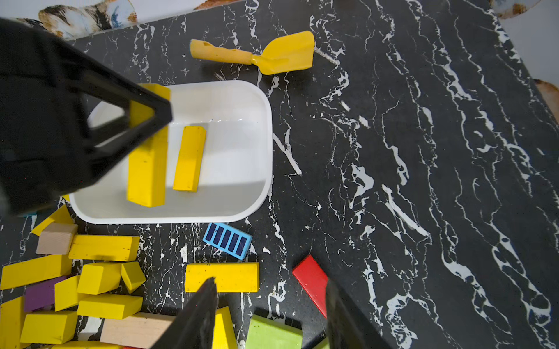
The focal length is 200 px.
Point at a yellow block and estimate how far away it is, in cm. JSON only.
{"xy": [235, 277], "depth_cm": 23.6}
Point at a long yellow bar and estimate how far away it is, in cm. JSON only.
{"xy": [142, 179], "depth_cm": 17.2}
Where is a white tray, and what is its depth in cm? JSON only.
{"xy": [228, 107], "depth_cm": 28.2}
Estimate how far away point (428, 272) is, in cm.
22.7
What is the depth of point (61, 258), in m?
0.266
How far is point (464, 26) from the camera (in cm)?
30.4
